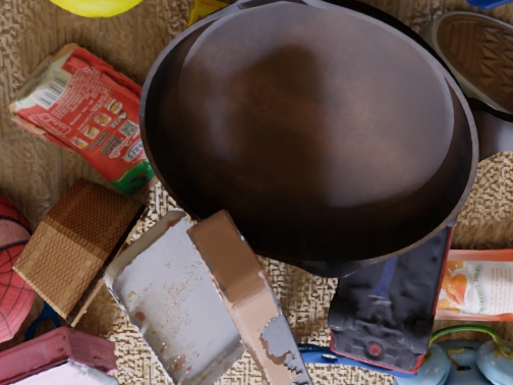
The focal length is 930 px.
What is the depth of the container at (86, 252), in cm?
68.8
